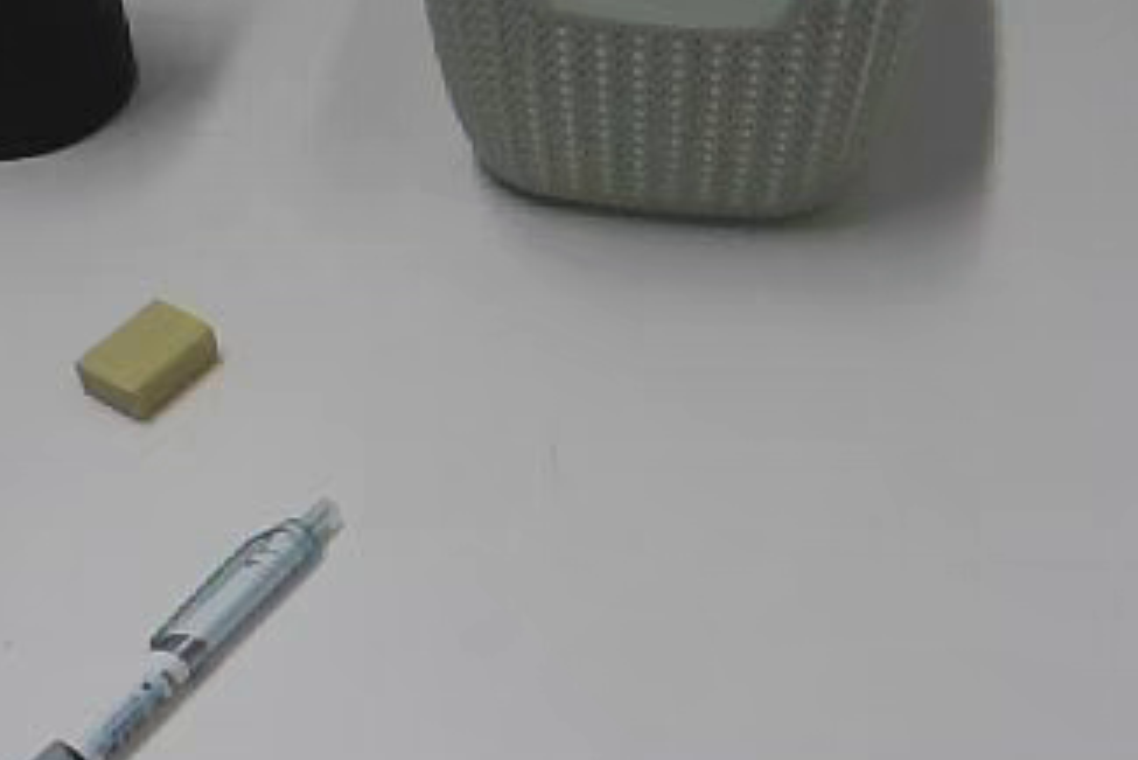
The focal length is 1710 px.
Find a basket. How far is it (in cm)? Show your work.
Pixel: (632, 75)
Edges: (435, 38), (901, 38)
Size in pixels = 901 - 435 = 466 px
Actual size: about 12.9 cm
Depth = focal length * actual size / size in pixels = 1710 * 12.9 / 466 = 47.3 cm
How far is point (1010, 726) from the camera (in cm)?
40.9
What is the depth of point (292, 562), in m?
0.42
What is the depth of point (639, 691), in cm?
41.1
